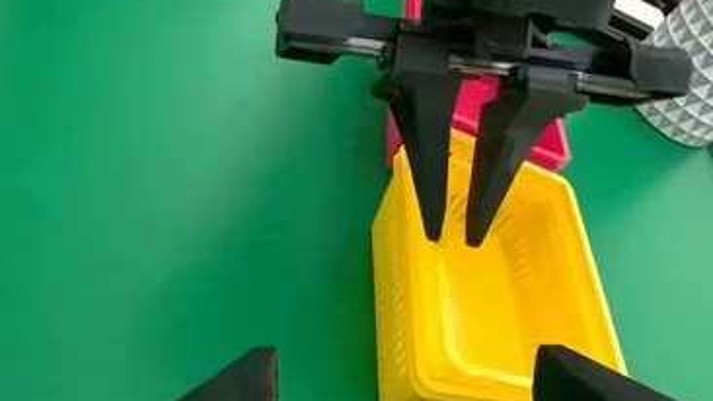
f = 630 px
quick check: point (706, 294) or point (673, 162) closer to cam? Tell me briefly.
For point (706, 294) versus point (673, 162), closer to the camera is point (706, 294).
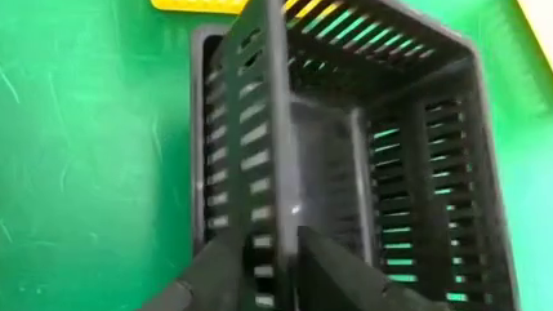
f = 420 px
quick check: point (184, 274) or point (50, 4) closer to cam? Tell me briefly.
For point (184, 274) versus point (50, 4), closer to the camera is point (184, 274).
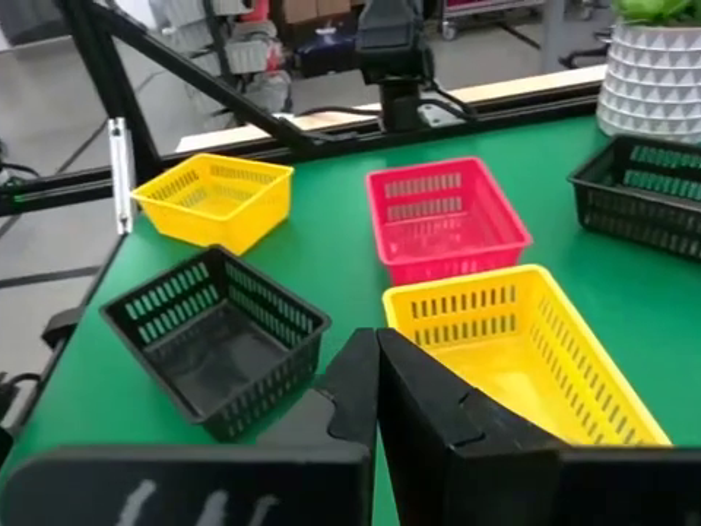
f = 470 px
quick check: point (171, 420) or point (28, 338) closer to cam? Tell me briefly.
For point (171, 420) versus point (28, 338), closer to the camera is point (171, 420).
